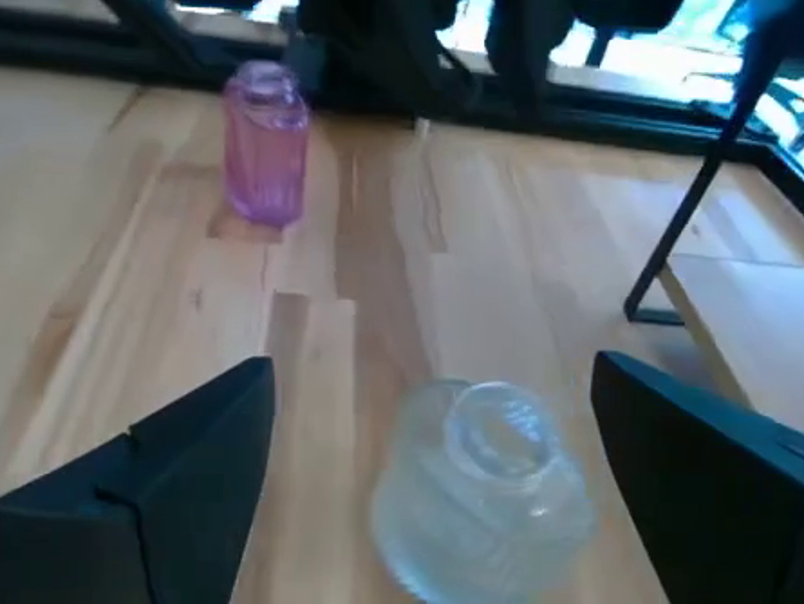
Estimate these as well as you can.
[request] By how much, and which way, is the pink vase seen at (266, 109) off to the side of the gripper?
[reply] 73 mm to the left.
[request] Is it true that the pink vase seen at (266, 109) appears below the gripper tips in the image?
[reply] No.
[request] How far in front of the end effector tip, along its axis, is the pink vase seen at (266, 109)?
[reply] Roughly 242 mm.
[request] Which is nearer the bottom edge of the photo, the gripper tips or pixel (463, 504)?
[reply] Pixel (463, 504).
